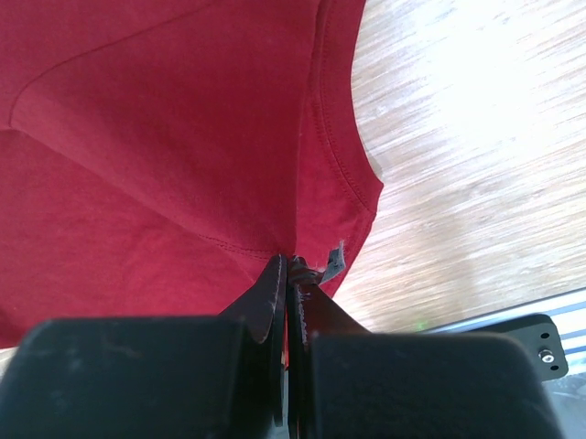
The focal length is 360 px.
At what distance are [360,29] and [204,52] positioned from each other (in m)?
0.09

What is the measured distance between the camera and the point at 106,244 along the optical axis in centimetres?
27.7

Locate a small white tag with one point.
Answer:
(334, 261)

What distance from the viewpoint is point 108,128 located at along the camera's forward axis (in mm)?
203

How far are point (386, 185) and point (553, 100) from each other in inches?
4.22

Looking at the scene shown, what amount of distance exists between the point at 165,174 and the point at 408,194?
0.524 ft

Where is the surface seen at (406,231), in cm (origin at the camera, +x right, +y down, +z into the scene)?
(8.2, 0.9, 26.2)

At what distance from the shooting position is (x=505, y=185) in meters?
0.24

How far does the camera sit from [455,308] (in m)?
0.29

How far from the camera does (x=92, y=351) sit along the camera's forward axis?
0.106ft

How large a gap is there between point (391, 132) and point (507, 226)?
0.359ft

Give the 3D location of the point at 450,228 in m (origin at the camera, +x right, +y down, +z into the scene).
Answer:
(0.112, 0.007, 0.256)

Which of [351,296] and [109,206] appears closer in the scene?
[109,206]

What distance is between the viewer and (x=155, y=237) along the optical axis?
0.27 metres

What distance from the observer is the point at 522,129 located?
0.22 meters

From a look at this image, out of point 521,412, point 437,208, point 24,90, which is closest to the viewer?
point 521,412

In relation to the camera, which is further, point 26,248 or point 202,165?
point 26,248

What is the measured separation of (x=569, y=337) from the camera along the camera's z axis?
29.1 centimetres
